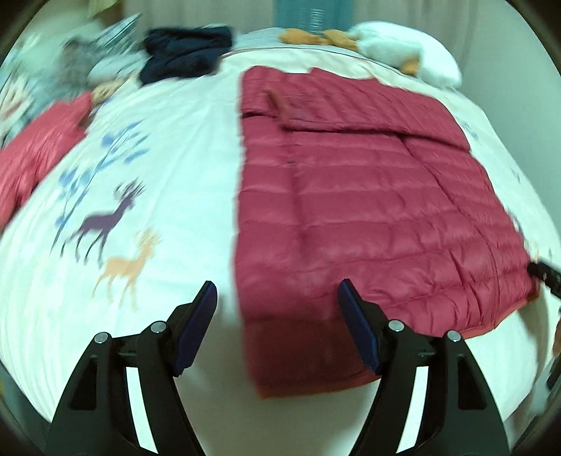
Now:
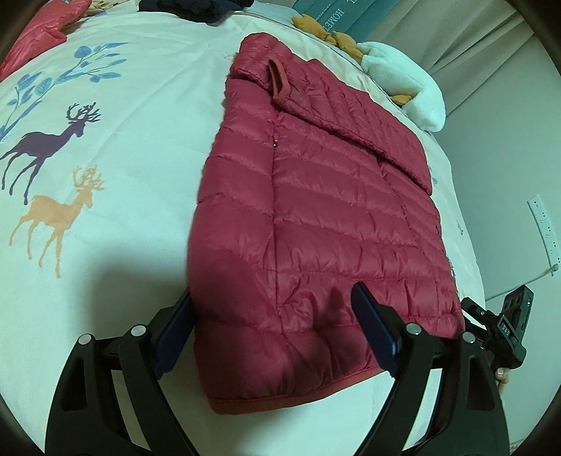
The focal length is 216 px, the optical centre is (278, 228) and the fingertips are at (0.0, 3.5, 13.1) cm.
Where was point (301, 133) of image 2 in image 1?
[313, 144]
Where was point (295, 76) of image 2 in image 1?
[292, 95]
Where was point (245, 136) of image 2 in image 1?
[263, 166]
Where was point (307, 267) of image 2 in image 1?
[336, 261]
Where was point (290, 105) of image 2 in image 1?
[295, 124]
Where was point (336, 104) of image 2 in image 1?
[339, 104]
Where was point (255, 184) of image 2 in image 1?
[278, 203]
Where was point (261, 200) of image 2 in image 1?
[286, 215]
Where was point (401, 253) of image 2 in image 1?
[438, 222]
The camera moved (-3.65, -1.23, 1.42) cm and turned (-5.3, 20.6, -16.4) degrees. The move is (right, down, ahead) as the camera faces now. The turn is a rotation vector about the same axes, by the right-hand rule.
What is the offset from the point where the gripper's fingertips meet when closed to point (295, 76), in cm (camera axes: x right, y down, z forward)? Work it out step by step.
Same point in image 1: (292, 95)
Lens distortion: too large to triangulate
Depth: about 22.4 cm
Right of the camera: about 2.2 cm
Down from the camera: about -19.3 cm
Offset = (right, down, depth) - fingertips = (2.2, -19.3, 22.4) - (0.0, 3.5, 13.1) = (2.2, -22.8, 9.3) cm
Between the fingers? no
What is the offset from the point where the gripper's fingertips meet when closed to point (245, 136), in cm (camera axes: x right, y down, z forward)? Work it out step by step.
Same point in image 1: (263, 166)
Lens distortion: small
Without the rotation = (263, 166) rotated by (5.3, -20.6, 16.4) degrees = (203, 124)
Shift in x = 203 - 245 = -42 px
Pixels from centre = 203 - 278 = -75 px
Depth = (focal length * move right - pixels from centre * move ahead) / shift = (216 * (-3.65) - (-75) * 1.42) / (-42) = (-788.4 - (-106.5)) / (-42) = -681.9 / (-42) = 16.2 cm
Right of the camera: about -2.6 cm
Down from the camera: about -7.4 cm
Offset = (right, down, depth) - fingertips = (-2.6, -7.4, 16.2) - (0.0, 3.5, 13.1) = (-2.6, -10.9, 3.1) cm
Between the fingers? no
